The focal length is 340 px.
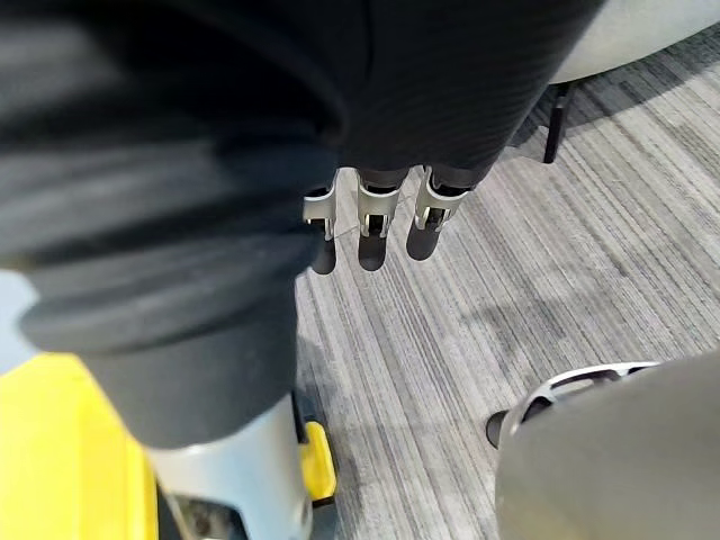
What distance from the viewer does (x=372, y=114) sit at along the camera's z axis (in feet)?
0.212

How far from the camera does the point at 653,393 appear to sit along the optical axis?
0.108 metres

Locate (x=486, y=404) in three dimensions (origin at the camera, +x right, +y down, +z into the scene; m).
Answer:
(0.205, 0.181, 0.514)

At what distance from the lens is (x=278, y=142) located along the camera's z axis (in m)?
0.049

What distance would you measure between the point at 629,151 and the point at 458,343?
1.328ft

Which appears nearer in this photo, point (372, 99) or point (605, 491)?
point (372, 99)

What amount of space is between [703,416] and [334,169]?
0.119 meters

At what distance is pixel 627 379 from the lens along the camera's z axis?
0.396 feet

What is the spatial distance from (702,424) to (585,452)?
4.1 centimetres

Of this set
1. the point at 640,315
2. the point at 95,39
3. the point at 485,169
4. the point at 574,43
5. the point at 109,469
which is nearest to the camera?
the point at 95,39

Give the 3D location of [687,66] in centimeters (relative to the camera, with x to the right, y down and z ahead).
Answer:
(54.5, -35.0, 53.2)

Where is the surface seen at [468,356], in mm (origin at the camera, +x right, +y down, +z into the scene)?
(189, 115, 544)

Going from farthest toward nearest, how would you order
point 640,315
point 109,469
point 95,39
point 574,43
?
point 640,315 > point 109,469 > point 574,43 > point 95,39

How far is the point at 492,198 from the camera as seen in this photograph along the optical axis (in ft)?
1.983

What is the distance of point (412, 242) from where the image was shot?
172mm

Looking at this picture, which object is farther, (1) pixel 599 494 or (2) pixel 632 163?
(2) pixel 632 163

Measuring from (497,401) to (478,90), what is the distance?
532 millimetres

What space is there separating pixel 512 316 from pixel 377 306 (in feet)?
0.742

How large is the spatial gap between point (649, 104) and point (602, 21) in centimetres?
28.0

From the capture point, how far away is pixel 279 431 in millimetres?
65

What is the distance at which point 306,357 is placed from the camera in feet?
2.179

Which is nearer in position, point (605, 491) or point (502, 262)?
point (605, 491)

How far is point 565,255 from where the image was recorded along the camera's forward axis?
529 millimetres
